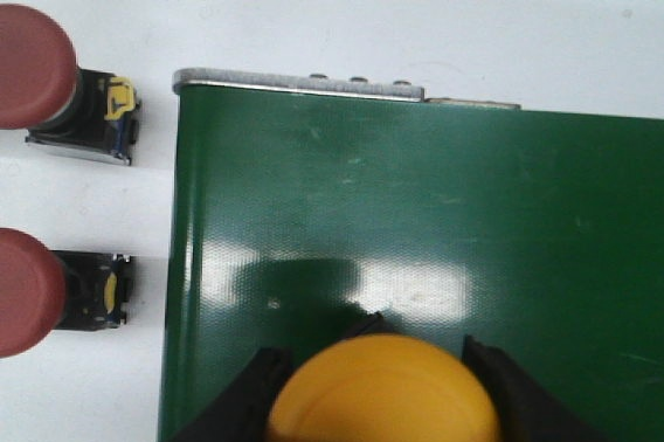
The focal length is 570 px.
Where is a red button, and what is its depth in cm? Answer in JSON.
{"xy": [32, 275], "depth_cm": 16.7}
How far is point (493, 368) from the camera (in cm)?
11.0
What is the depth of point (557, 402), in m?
0.096
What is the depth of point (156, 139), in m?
0.246
